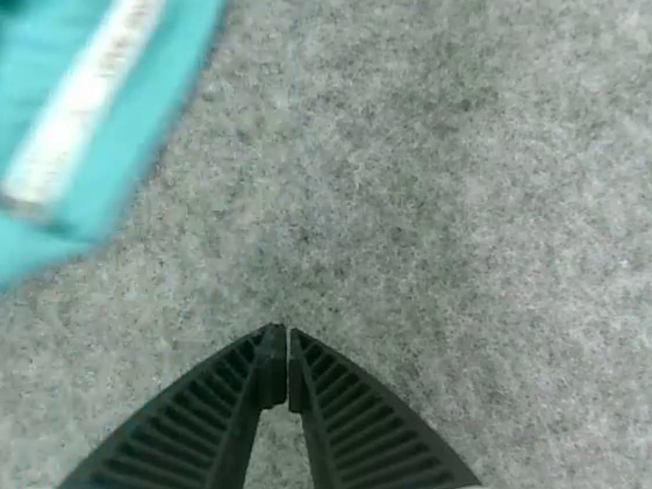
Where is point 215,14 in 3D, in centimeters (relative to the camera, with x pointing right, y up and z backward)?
(-3.1, 6.5, -14.9)

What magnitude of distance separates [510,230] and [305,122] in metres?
0.064

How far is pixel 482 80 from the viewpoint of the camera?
0.486ft

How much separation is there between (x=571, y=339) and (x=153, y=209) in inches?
4.62

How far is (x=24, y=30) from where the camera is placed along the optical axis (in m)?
0.148

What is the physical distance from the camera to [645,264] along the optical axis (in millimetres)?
143

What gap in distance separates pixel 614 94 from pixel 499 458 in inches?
4.11

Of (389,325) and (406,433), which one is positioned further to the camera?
(389,325)

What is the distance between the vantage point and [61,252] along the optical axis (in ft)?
0.458

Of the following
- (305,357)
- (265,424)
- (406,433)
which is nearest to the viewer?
(406,433)

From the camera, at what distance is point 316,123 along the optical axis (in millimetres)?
146

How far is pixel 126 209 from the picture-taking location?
14.2cm

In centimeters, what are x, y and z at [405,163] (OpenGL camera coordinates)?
(2.2, 2.2, -14.5)

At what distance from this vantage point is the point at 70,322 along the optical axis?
0.138m

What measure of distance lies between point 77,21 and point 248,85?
0.051 m

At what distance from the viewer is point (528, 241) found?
14.3cm

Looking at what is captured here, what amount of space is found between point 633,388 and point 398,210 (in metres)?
0.078

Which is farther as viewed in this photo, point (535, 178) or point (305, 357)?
point (535, 178)

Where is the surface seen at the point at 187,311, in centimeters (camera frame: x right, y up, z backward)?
(-3.7, -1.8, -13.9)

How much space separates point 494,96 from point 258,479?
0.397ft

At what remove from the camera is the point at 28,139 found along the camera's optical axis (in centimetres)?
14.4

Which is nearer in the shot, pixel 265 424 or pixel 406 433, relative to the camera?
pixel 406 433

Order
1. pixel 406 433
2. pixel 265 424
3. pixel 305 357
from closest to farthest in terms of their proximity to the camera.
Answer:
pixel 406 433, pixel 305 357, pixel 265 424
